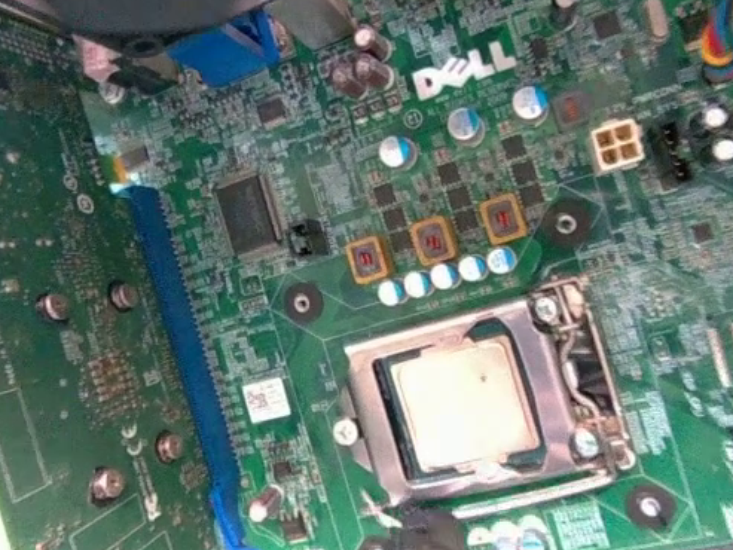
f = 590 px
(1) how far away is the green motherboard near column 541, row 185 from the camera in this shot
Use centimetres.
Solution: 15.0 centimetres from the camera.
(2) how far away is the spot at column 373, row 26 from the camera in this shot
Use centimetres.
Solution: 15.9 centimetres from the camera.
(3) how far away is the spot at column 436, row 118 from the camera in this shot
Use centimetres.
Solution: 15.6 centimetres from the camera.
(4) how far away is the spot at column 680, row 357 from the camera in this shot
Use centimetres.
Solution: 14.3 centimetres from the camera.
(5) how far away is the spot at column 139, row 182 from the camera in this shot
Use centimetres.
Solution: 18.2 centimetres from the camera.
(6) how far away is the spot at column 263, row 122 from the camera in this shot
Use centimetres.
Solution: 16.9 centimetres from the camera.
